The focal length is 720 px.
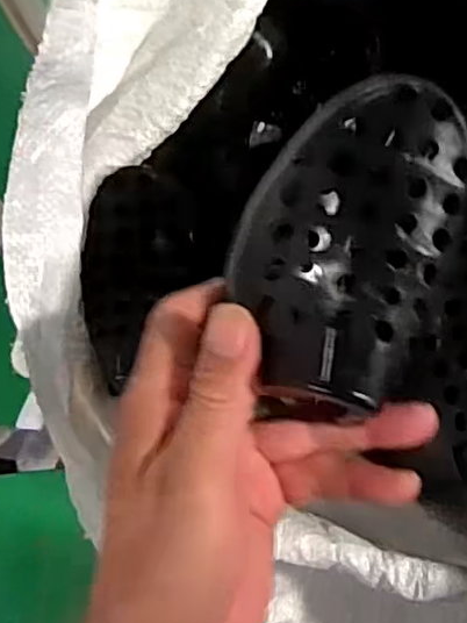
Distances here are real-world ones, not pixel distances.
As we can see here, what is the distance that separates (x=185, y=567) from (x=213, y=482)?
1.07 inches

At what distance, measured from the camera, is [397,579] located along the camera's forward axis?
0.363 m

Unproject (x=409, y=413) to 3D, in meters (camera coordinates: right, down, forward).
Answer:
(0.069, 0.040, 0.282)

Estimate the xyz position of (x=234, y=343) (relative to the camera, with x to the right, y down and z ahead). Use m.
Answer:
(0.000, 0.011, 0.250)

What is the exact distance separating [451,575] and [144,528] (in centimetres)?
19.8

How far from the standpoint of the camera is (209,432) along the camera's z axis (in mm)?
239

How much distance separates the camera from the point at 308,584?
447 millimetres

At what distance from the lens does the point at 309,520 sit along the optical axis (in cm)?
38.3

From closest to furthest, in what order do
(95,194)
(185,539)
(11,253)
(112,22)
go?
(185,539)
(11,253)
(95,194)
(112,22)

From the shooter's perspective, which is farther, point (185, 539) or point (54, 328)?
point (54, 328)

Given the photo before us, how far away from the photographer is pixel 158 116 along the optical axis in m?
0.405

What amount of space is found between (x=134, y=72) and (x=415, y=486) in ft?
1.000

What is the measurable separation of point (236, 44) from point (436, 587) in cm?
31.5

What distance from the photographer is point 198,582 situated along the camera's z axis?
9.14 inches

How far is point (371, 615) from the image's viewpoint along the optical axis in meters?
0.448

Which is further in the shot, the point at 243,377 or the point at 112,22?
the point at 112,22

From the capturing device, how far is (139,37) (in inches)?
17.57

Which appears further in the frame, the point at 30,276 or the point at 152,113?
the point at 152,113

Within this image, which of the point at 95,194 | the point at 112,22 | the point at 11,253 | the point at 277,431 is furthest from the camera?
the point at 112,22

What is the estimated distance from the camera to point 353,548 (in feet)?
1.203

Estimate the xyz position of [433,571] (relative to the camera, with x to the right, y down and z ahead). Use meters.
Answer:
(0.101, 0.131, 0.362)

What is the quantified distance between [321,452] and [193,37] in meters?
0.255
